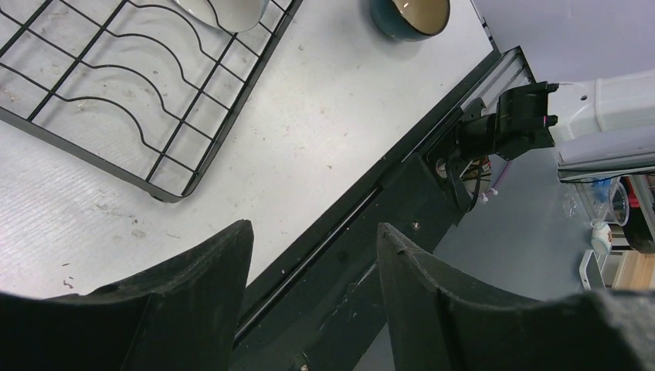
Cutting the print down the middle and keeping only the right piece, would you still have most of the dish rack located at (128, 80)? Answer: no
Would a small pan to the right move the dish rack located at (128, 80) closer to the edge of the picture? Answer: yes
